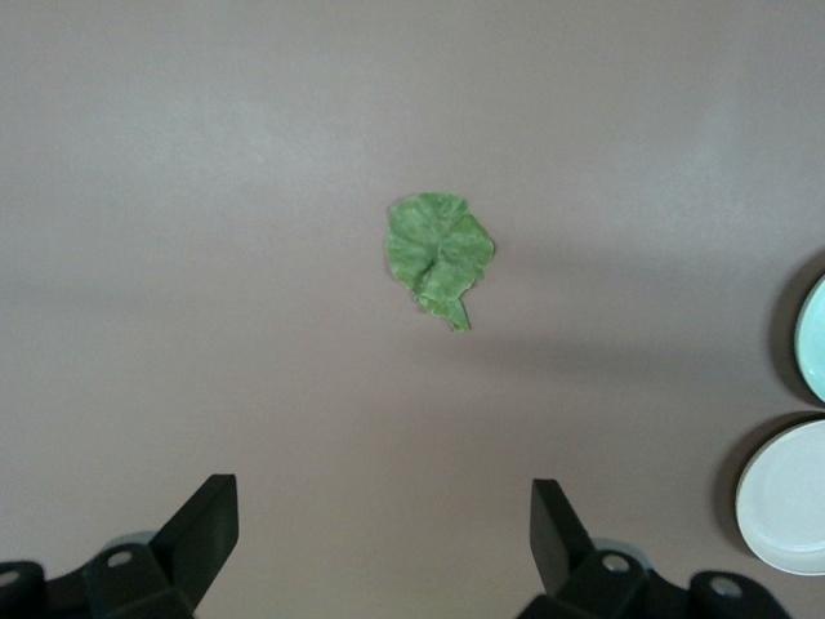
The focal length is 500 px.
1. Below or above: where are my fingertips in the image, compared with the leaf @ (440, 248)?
below
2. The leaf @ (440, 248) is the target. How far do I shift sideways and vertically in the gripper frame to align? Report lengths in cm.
right by 3.4 cm and up by 10.0 cm
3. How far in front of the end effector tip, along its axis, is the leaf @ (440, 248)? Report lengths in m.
0.366 m
